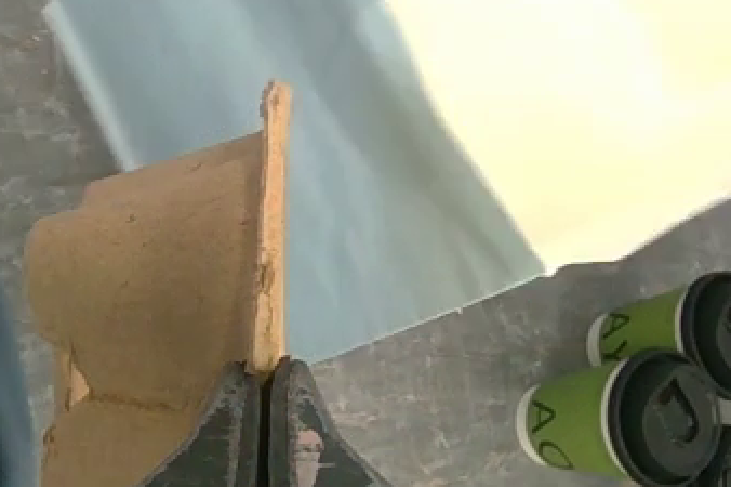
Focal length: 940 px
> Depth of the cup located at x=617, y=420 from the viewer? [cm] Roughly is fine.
58
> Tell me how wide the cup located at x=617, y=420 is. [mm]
78
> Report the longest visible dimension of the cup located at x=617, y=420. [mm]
129
